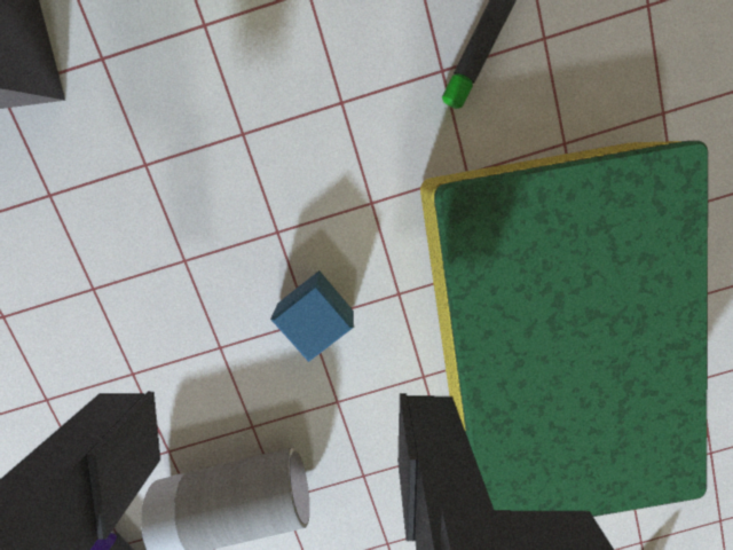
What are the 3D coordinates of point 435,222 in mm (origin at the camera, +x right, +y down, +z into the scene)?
(19, -14, 135)

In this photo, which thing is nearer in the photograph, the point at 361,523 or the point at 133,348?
the point at 133,348

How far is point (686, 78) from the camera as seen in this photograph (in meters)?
0.152

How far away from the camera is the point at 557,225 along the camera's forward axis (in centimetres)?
12.8

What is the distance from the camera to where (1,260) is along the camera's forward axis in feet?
0.519

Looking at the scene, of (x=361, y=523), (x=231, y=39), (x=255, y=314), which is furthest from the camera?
(x=361, y=523)

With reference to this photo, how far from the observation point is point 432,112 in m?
0.152

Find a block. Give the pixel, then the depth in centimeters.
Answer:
[313,316], 14.8 centimeters

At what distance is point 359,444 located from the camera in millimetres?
179

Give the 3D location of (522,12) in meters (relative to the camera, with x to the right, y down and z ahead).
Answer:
(0.047, -0.078, 0.146)

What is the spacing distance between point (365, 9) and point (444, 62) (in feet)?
0.092

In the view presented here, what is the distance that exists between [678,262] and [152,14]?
164 mm

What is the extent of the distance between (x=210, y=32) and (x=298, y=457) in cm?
14.2

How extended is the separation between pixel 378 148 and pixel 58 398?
14.0 cm

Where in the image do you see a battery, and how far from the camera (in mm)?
(227, 503), 156 mm

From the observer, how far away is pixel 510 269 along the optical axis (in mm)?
131

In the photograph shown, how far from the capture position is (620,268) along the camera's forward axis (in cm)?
13.2

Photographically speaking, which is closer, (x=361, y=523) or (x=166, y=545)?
(x=166, y=545)

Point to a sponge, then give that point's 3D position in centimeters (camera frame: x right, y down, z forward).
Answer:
[578, 323], at (5.9, 1.4, 13.5)

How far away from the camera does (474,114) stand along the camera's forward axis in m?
0.152
